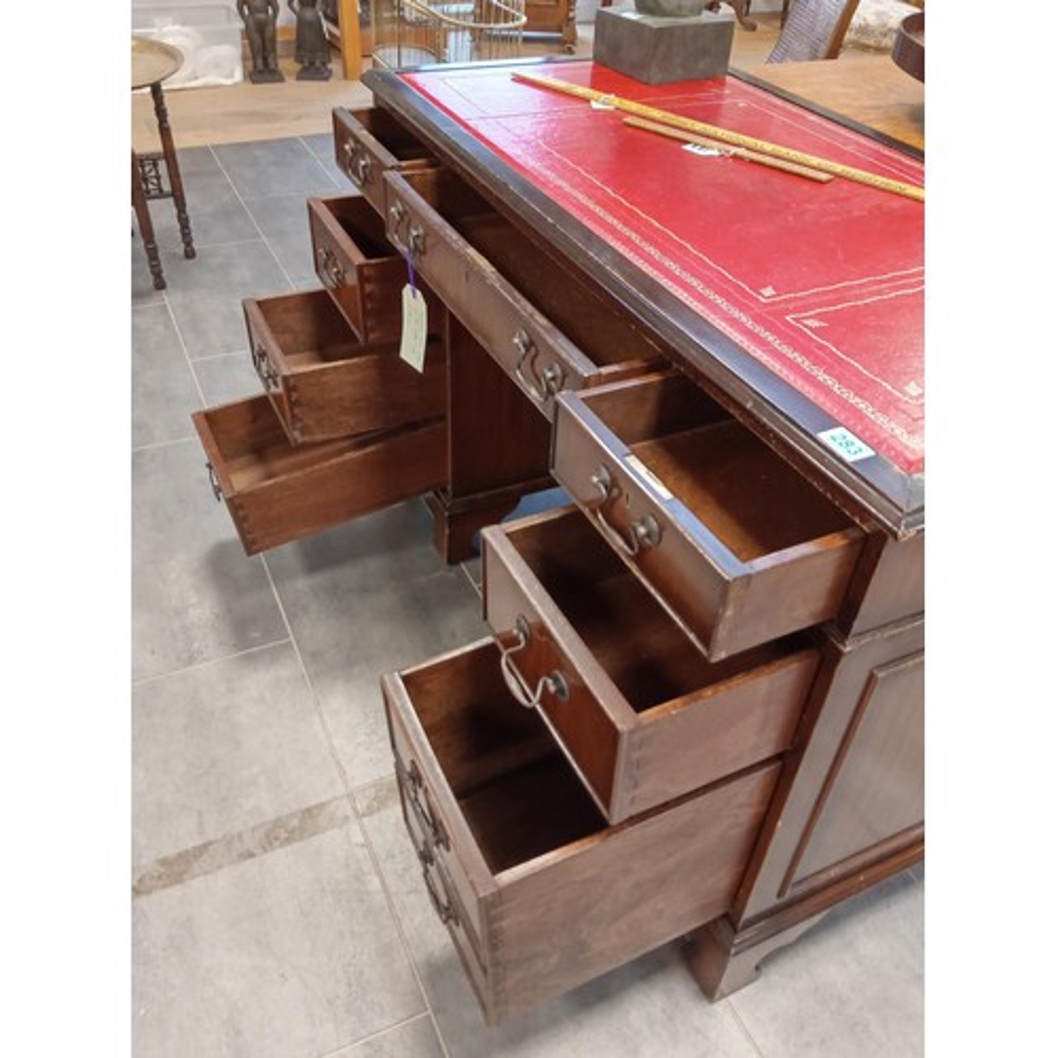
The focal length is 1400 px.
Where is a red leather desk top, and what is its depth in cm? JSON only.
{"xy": [735, 227], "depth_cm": 204.4}
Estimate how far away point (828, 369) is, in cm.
174.2
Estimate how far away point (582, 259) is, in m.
1.96
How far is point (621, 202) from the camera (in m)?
2.10
